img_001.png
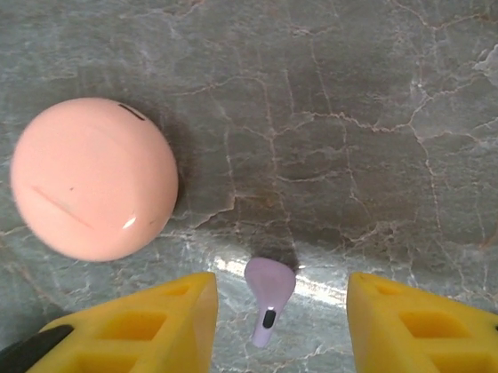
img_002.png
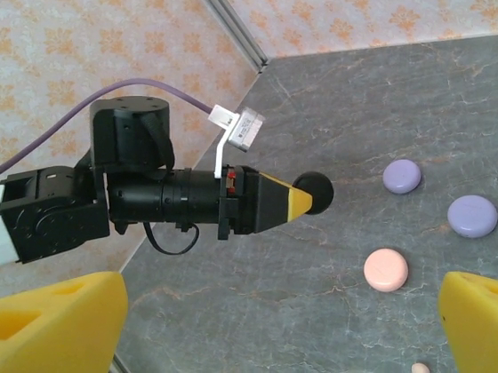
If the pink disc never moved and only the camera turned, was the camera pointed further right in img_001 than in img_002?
Yes
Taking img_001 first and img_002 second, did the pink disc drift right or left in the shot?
Right
